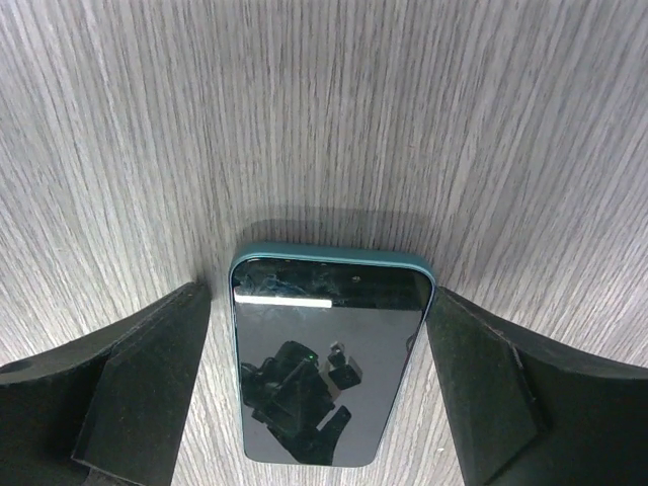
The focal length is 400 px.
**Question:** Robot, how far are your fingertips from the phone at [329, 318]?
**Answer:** approx. 12 millimetres

